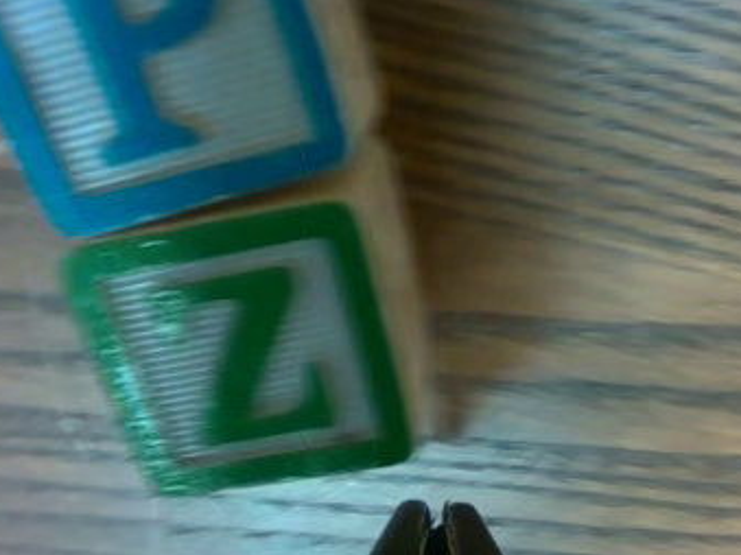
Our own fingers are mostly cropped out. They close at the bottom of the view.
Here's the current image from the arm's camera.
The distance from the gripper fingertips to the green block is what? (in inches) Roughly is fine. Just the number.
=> 2
